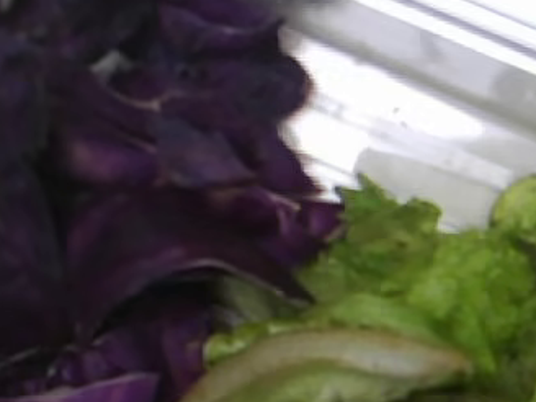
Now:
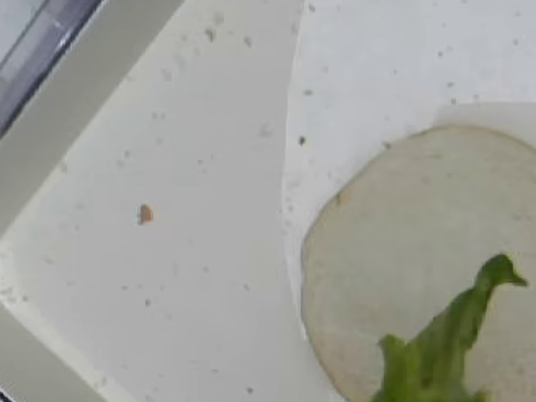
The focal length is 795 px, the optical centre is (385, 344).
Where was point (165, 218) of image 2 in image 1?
out of view
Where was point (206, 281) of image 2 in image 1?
out of view
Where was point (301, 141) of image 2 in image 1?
out of view
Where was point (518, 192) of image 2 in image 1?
out of view
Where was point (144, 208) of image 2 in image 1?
out of view
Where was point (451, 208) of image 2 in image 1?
out of view
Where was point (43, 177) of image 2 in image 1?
out of view
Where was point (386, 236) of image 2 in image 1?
out of view
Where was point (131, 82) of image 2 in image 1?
out of view
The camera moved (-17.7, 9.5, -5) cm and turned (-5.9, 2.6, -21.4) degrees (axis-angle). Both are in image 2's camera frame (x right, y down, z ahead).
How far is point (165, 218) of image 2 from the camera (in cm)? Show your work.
Same point in image 1: out of view, so can't triangulate
Depth ≈ 26.3 cm
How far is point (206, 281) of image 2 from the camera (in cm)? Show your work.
Same point in image 1: out of view, so can't triangulate
Depth ≈ 26.6 cm
